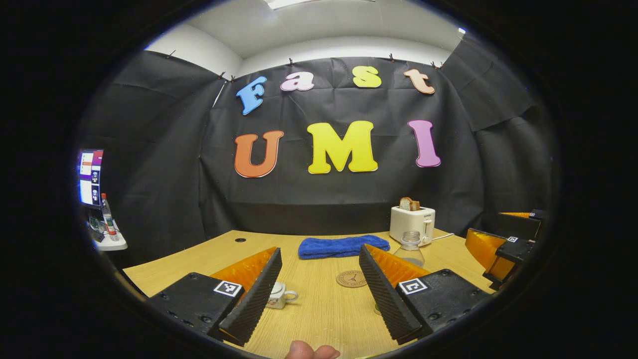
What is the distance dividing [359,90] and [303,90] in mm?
339

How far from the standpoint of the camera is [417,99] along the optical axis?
2.289 feet

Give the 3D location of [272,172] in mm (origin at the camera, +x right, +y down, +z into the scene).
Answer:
(-241, -66, 795)

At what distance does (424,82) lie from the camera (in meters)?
0.683

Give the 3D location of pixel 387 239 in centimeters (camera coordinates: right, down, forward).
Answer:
(29.1, 27.0, 59.9)

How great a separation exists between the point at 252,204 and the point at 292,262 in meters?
0.452

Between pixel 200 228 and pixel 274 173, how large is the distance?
0.623 meters

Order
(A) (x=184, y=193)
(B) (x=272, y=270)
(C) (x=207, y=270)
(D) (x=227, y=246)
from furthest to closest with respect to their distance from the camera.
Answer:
(A) (x=184, y=193) > (D) (x=227, y=246) > (C) (x=207, y=270) > (B) (x=272, y=270)

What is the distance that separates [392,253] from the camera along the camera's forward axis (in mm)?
464

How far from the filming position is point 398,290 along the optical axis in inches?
2.55

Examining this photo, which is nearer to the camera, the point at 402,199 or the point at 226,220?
the point at 402,199

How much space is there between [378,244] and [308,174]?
0.480 metres

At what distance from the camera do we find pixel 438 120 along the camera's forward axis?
2.167ft

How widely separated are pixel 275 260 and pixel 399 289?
0.349 feet

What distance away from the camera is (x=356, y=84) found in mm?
778

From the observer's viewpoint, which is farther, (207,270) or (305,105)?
(305,105)

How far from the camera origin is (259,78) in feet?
2.871

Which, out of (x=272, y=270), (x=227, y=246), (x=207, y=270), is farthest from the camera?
(x=227, y=246)

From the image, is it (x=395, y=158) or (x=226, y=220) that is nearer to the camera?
(x=395, y=158)

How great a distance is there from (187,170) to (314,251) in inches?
33.91

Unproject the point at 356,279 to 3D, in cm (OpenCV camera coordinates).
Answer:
(9.3, 27.3, 32.4)

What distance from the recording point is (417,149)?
2.246ft

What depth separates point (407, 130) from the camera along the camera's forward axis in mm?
702
